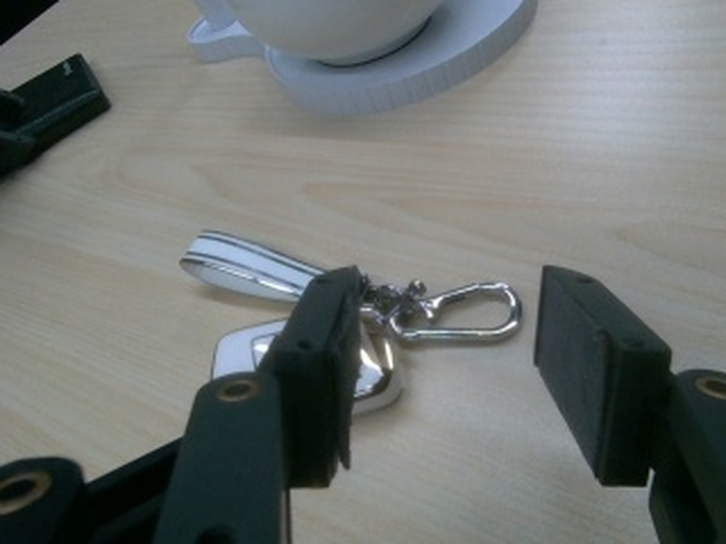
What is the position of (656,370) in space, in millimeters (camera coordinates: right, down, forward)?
(41, 14, 66)

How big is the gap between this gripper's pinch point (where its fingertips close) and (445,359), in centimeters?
6.1

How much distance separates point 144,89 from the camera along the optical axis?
0.386 metres

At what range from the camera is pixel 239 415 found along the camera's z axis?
6.4 centimetres

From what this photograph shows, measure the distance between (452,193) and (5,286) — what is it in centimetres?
25.5

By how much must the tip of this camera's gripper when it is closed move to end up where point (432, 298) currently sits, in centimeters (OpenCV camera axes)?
(0.7, 0.3, 6.8)

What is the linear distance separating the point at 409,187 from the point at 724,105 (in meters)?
0.132

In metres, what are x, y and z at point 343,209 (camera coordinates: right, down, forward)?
(-0.008, -0.029, 0.228)

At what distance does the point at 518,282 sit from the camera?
0.568ft

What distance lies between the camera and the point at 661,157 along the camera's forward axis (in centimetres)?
18.1

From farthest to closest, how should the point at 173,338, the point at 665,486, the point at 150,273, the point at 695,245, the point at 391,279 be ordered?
the point at 150,273
the point at 173,338
the point at 391,279
the point at 695,245
the point at 665,486

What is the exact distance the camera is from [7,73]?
52.0cm

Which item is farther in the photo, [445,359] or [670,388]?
[445,359]

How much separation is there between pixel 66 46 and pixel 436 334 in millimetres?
524

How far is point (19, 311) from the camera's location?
273 millimetres

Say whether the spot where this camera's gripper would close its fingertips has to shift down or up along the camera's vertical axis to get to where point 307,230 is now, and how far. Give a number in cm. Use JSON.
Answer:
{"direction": "up", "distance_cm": 2.6}

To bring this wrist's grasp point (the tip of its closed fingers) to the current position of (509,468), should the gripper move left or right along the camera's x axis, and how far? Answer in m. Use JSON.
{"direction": "right", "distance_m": 0.024}

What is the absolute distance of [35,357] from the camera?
9.69 inches

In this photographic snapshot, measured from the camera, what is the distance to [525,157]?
0.207 meters

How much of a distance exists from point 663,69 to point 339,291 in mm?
202

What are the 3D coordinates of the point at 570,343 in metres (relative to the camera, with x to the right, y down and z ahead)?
(0.035, 0.012, 0.081)

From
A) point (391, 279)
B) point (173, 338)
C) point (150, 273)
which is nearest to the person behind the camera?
point (391, 279)

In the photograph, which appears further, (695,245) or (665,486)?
(695,245)

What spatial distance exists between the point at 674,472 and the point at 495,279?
11.7 centimetres

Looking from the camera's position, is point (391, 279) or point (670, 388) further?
point (391, 279)

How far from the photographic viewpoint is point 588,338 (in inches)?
2.91

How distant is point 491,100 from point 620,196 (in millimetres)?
87
